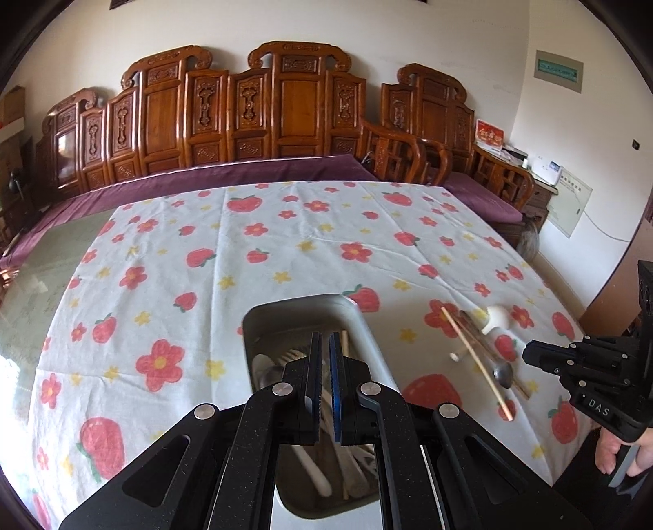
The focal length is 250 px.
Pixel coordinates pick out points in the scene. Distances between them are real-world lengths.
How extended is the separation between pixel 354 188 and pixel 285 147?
2.294 ft

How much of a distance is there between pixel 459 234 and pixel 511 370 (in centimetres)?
35.8

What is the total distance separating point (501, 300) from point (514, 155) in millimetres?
1695

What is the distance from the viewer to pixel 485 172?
125.4 cm

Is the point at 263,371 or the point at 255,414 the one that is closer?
the point at 255,414

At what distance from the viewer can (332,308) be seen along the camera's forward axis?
0.284 m

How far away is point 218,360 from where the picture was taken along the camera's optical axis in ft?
0.838

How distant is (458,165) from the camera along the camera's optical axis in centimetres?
135.5

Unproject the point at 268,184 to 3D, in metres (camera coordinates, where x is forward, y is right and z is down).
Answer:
(0.609, -0.150, -0.243)

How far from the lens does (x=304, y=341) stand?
0.944ft

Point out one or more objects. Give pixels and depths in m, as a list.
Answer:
- metal spoon (503,373): 0.253 m
- white tablecloth (261,261): 0.385 m
- carved wooden bench (253,118): 1.004 m

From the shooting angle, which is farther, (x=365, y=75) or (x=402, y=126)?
(x=402, y=126)

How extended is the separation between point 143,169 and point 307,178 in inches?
34.91

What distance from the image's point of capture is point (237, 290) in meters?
0.334

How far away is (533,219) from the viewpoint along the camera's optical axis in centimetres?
128.2

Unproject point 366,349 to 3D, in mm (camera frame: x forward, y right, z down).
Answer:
(249, 42, 74)

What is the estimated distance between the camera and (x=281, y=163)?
104.9cm

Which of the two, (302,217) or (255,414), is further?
(302,217)
